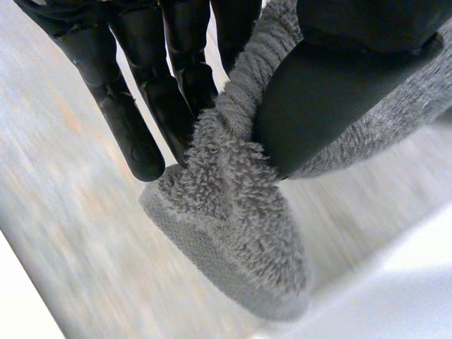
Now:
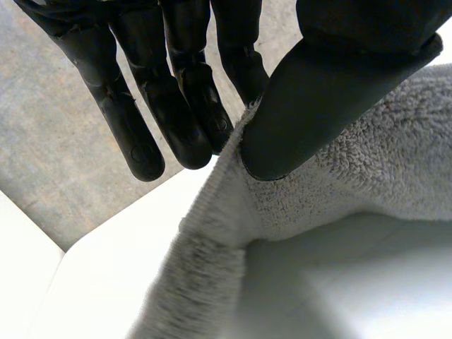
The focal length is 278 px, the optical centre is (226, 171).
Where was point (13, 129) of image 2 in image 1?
[96, 276]
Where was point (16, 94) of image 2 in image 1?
[106, 239]
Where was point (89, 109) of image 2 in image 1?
[175, 253]
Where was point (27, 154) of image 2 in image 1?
[106, 304]
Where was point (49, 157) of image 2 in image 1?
[128, 308]
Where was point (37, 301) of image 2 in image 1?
out of view
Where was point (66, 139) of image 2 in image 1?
[147, 287]
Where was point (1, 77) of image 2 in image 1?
[96, 222]
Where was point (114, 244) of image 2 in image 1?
out of view
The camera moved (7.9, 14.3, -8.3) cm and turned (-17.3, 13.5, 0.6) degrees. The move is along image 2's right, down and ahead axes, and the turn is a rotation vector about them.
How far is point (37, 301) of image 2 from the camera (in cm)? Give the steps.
In image 1: out of view, so can't triangulate
Depth ≈ 50.6 cm
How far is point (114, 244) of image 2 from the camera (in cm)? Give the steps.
In image 1: out of view, so can't triangulate
Depth ≈ 55.3 cm
